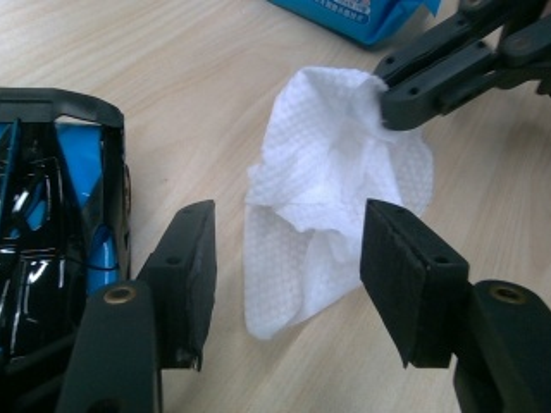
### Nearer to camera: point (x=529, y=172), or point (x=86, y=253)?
That's point (x=86, y=253).

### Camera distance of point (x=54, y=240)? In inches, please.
4 inches, roughly.

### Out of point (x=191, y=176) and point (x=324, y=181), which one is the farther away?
That would be point (x=191, y=176).

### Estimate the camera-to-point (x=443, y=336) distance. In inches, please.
Looks like 3 inches.

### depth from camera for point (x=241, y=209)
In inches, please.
The depth is 6 inches.

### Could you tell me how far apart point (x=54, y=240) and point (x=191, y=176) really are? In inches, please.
3 inches or so.

